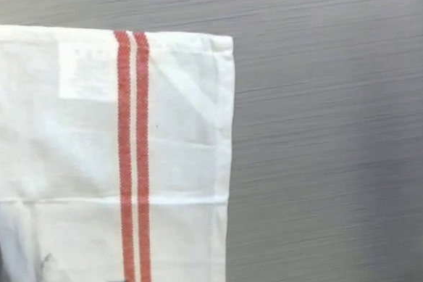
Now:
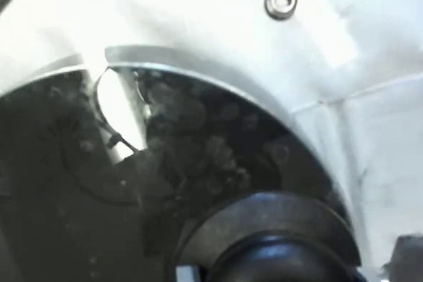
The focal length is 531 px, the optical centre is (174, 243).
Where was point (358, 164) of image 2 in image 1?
[41, 252]
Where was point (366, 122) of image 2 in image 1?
[51, 223]
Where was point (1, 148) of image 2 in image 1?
out of view
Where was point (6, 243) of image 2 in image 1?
out of view
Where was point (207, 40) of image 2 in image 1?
out of view
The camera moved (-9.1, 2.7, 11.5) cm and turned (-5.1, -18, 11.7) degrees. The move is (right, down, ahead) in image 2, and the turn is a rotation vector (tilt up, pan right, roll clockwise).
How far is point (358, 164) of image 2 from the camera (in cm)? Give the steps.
Match in image 1: (41, 252)
Lens distortion: small
With the camera's turn undone = (41, 252) rotated by (5.1, 18, -11.7) degrees = (209, 214)
Shift in x = 209 − 358 = -149 px
Pixels from centre = 209 − 174 = 35 px
Depth = (focal length × move right − pixels from centre × move ahead) ÷ shift = (531 × (-9.1) − 35 × 11.5) ÷ (-149) = (-4832.1 − 402.5) ÷ (-149) = -5234.6 ÷ (-149) = 35.1 cm
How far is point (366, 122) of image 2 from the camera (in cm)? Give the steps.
Match in image 1: (51, 223)
Lens distortion: small
With the camera's turn undone = (51, 223) rotated by (5.1, 18, -11.7) degrees = (213, 184)
Shift in x = 213 − 366 = -153 px
Pixels from centre = 213 − 174 = 39 px
Depth = (focal length × move right − pixels from centre × move ahead) ÷ shift = (531 × (-9.1) − 39 × 11.5) ÷ (-153) = (-4832.1 − 448.5) ÷ (-153) = -5280.6 ÷ (-153) = 34.5 cm
